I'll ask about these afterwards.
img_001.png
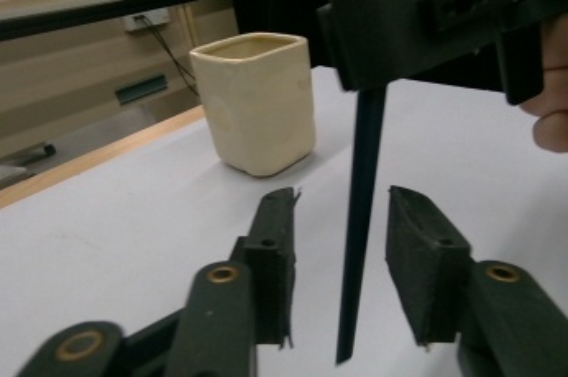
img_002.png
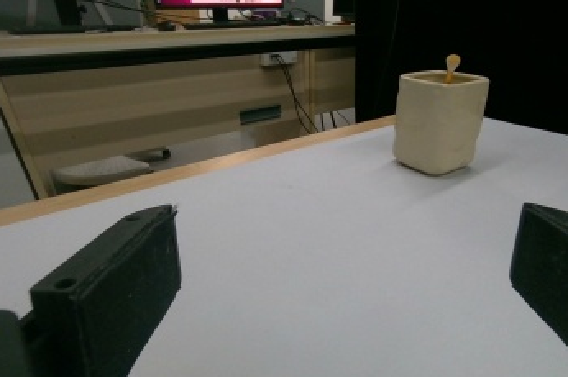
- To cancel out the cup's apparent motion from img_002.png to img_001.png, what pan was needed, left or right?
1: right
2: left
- 2: left
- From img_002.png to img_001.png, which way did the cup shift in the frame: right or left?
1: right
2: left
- 2: left
